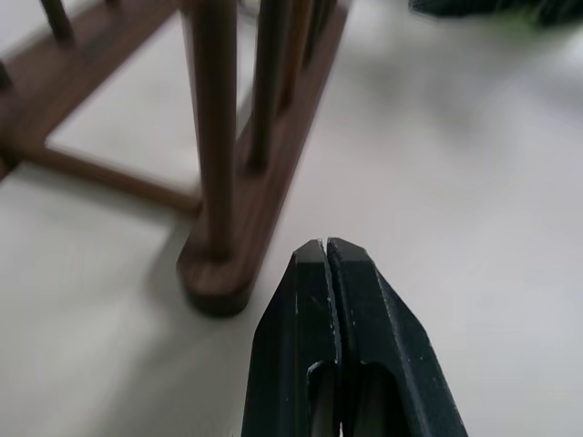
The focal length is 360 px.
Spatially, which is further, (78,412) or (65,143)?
(65,143)

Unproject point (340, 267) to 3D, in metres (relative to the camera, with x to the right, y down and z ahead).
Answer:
(0.009, 0.009, 0.069)

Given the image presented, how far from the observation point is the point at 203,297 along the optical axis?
0.102 m

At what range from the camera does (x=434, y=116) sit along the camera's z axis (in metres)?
0.193

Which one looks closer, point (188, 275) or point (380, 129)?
point (188, 275)

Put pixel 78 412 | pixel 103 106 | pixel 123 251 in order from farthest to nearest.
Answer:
pixel 103 106 > pixel 123 251 > pixel 78 412

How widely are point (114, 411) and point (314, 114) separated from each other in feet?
0.468

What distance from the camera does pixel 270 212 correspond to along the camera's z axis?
4.66 inches

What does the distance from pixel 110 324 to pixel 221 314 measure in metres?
0.033

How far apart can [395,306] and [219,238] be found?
47mm

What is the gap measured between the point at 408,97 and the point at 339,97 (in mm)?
42

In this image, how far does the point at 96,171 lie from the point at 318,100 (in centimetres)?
10.6

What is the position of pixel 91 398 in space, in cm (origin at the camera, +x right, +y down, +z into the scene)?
(-5.4, 4.8, 9.6)

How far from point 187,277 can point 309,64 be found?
0.130 metres

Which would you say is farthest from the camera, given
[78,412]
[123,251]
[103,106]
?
[103,106]

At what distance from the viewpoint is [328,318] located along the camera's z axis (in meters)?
0.066

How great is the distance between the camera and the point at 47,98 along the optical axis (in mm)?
146

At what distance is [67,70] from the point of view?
15.9 centimetres

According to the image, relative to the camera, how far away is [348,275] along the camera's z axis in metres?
0.071

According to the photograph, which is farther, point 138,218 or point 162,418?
point 138,218

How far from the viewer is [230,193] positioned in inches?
3.16

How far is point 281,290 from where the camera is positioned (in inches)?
2.96

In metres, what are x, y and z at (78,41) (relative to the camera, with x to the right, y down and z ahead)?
(-0.103, -0.086, 0.172)
